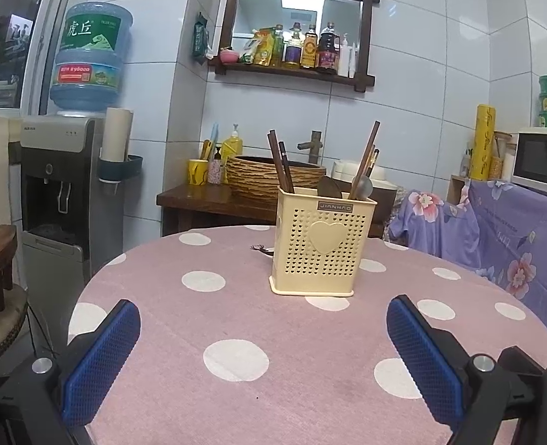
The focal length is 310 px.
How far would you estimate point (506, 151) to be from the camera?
1060 millimetres

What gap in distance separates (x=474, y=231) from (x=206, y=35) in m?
1.30

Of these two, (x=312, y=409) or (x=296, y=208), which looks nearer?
(x=312, y=409)

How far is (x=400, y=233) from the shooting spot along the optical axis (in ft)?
3.16

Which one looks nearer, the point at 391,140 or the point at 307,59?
the point at 307,59

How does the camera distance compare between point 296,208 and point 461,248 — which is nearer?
point 296,208

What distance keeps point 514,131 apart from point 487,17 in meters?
0.74

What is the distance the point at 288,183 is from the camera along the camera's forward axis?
46.0 cm

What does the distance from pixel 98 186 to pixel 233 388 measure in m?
0.85

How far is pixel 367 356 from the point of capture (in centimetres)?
32.0

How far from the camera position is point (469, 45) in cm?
119.1

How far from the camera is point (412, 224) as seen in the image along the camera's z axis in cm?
95.8

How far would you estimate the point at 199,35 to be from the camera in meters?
1.02

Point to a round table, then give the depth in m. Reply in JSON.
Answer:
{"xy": [288, 402], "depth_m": 0.245}

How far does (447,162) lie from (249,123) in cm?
101.2

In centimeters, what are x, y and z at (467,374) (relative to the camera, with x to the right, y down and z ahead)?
(5.4, 4.2, 6.5)

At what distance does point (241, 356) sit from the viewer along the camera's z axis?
0.30 m

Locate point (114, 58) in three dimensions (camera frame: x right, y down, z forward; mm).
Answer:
(-529, -545, 821)

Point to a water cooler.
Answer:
[61, 181]
